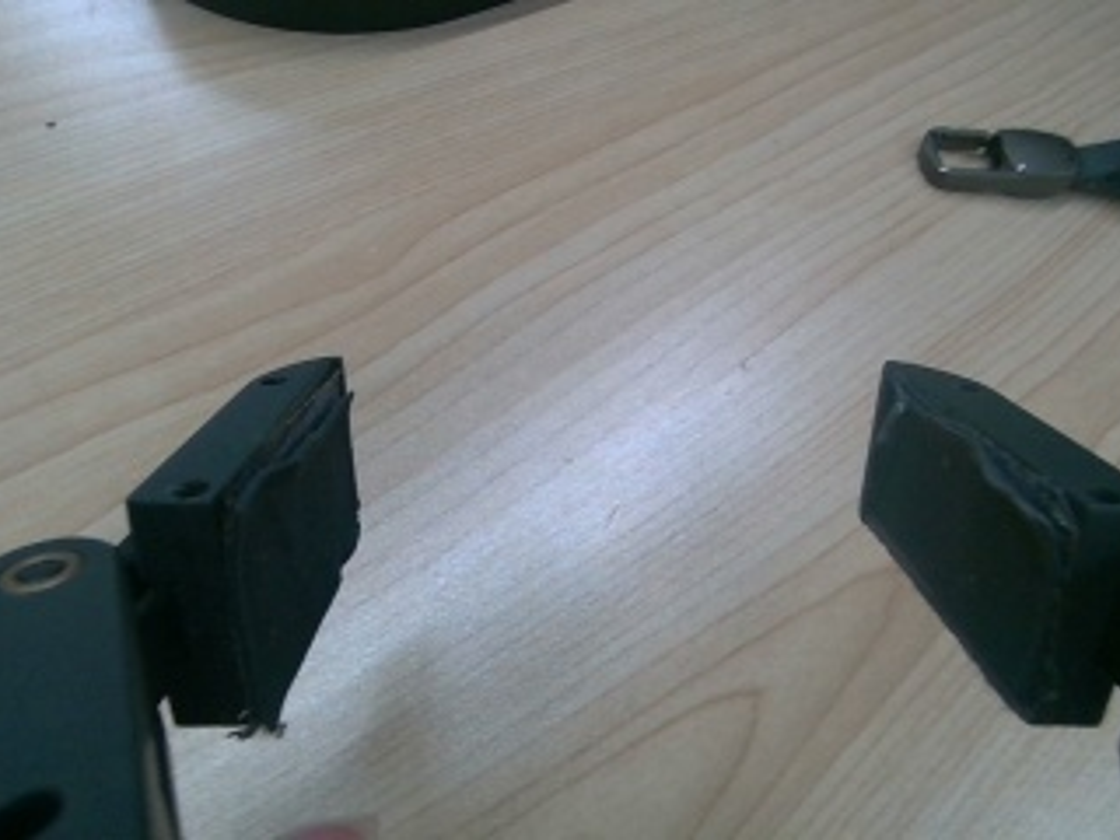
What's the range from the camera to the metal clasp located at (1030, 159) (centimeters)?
It's roughly 21.2 centimeters from the lens.
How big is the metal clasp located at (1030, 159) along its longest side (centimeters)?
Maybe 4.3 centimeters.
